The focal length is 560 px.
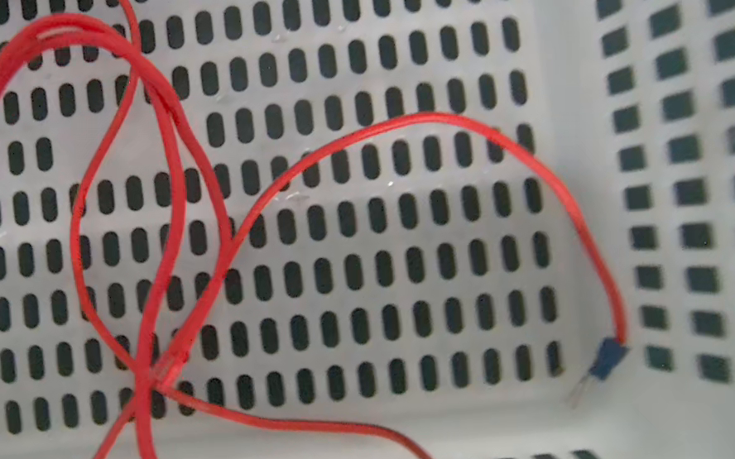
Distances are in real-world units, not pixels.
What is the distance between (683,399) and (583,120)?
7.6cm

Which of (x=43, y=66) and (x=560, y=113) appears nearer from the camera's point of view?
(x=43, y=66)

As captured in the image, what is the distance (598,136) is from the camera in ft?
0.63

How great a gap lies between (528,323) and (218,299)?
0.10 m

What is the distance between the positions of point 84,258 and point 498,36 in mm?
147

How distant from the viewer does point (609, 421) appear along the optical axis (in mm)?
188

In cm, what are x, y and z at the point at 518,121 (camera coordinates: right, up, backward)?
(4.3, 3.1, -19.4)

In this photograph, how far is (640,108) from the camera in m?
0.18

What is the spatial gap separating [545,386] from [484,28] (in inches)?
4.13

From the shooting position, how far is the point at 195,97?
0.17m

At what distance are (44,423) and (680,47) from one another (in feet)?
0.68

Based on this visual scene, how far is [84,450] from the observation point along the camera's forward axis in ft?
0.53

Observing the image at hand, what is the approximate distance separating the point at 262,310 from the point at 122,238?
0.05m

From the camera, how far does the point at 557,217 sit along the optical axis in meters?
0.20

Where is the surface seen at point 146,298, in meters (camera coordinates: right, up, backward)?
(-0.071, -0.021, -0.167)

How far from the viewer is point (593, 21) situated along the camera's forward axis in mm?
188

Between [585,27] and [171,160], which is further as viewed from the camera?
[585,27]

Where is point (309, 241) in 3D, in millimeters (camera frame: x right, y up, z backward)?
(-20, -4, -178)

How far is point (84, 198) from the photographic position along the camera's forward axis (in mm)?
160

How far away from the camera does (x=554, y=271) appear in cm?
19.4
